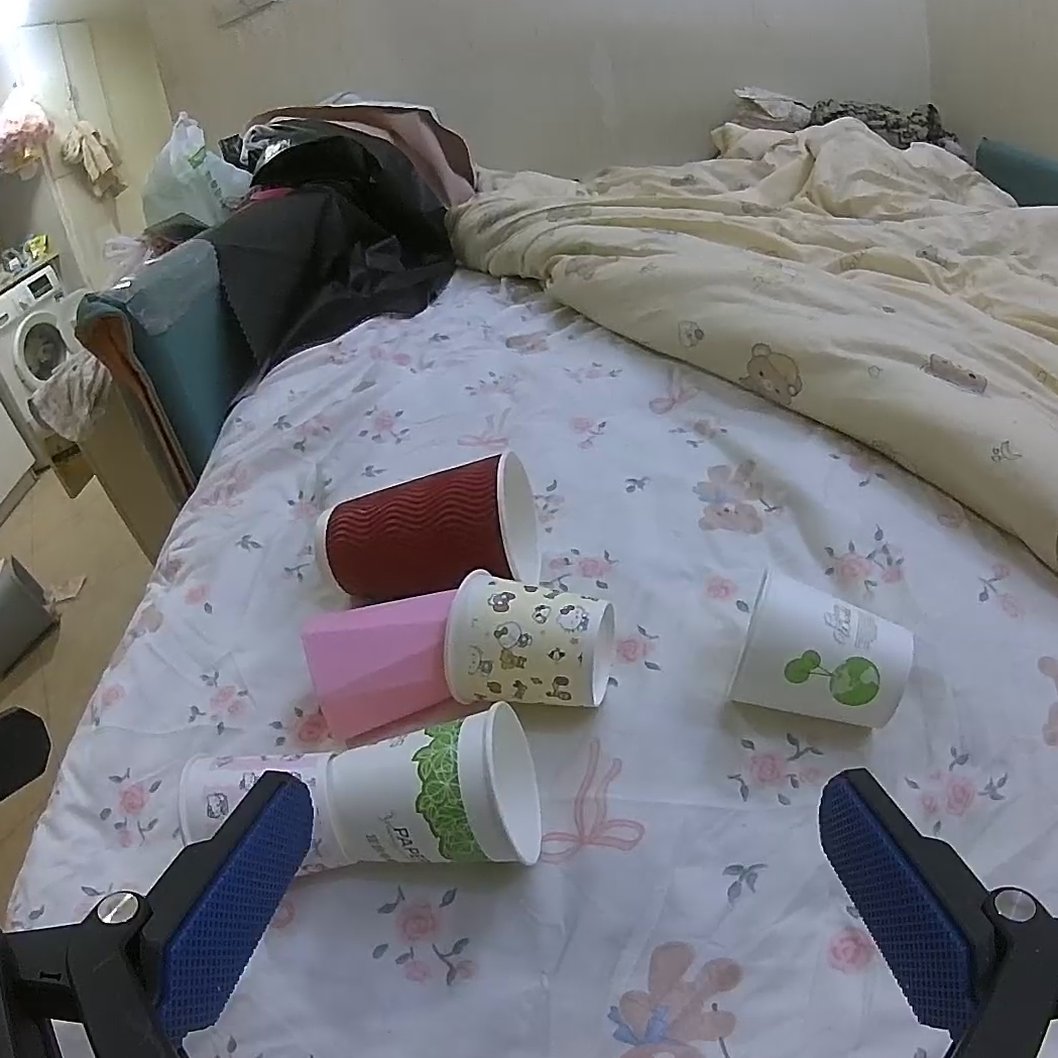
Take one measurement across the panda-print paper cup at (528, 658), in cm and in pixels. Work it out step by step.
Physical size ≈ 5.7 cm
Edges: (527, 702), (531, 584)
Size in pixels = √((531 - 527)² + (702 - 584)²) = 118 px
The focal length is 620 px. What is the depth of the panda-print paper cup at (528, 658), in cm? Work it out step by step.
Distance from the camera = focal length · physical size / size in pixels = 620 · 5.7 / 118 = 29.9 cm
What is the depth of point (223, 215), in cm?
88.0
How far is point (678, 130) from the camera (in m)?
1.18
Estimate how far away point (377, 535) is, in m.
0.35
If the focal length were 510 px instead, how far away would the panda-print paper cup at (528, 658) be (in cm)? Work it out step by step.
Distance from the camera = focal length · physical size / size in pixels = 510 · 5.7 / 118 = 24.6 cm
